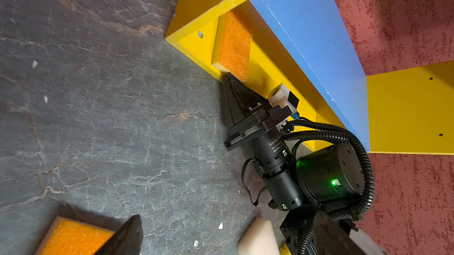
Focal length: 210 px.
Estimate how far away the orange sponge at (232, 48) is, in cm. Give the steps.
Actual span ≈ 9.7 cm
Endpoints: (229, 72), (237, 15)
Span in the image = sqrt((237 - 229)^2 + (72 - 15)^2) = 58 px
Depth = focal length * actual span / span in the image = 210 * 9.7 / 58 = 35.1 cm
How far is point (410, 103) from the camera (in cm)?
47.9
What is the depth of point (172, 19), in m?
0.282
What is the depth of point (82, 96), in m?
0.200
